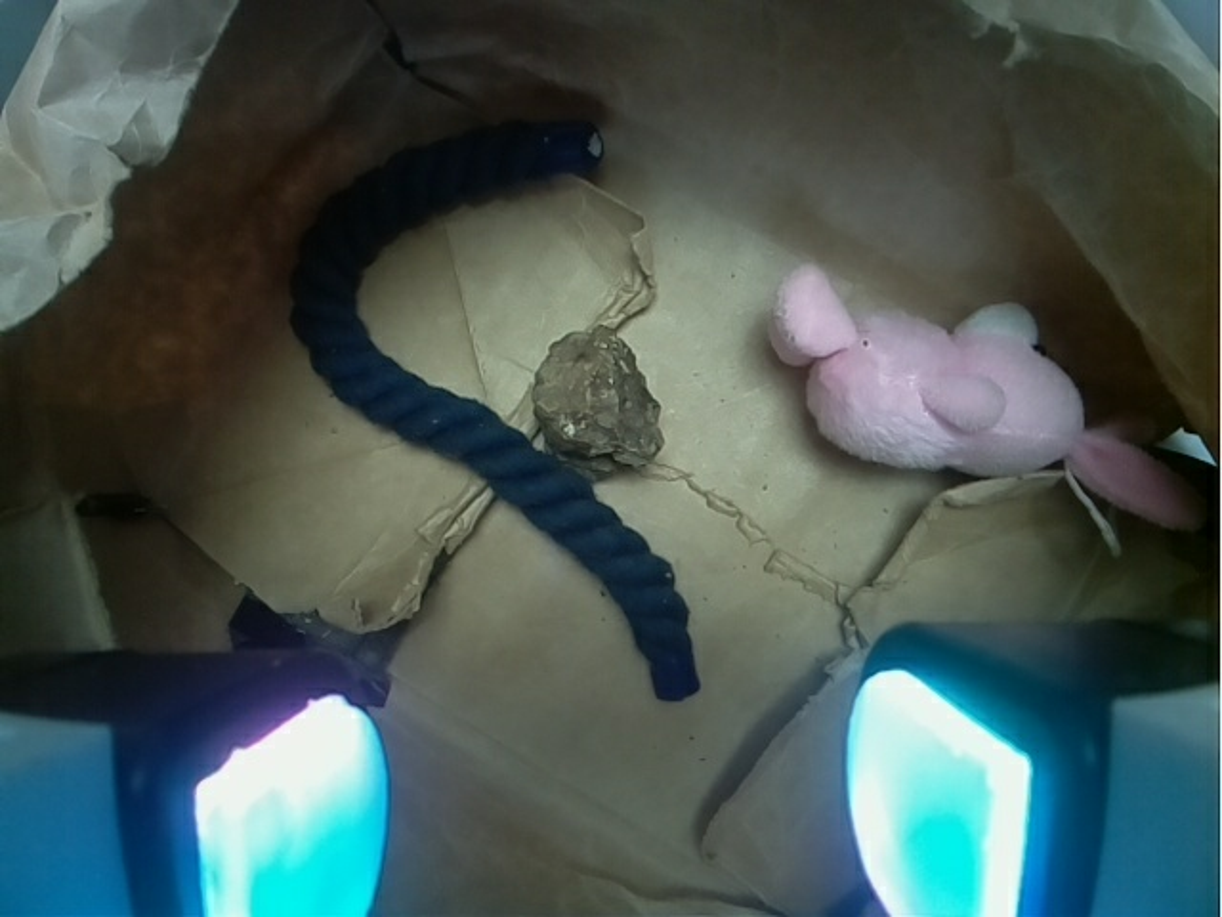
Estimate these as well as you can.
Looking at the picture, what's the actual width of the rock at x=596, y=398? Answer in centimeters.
About 3.0 centimeters
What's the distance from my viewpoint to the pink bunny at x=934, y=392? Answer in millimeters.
About 133 millimeters
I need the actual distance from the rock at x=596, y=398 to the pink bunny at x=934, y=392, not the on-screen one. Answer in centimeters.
About 7.6 centimeters
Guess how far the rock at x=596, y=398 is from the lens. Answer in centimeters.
About 15.5 centimeters
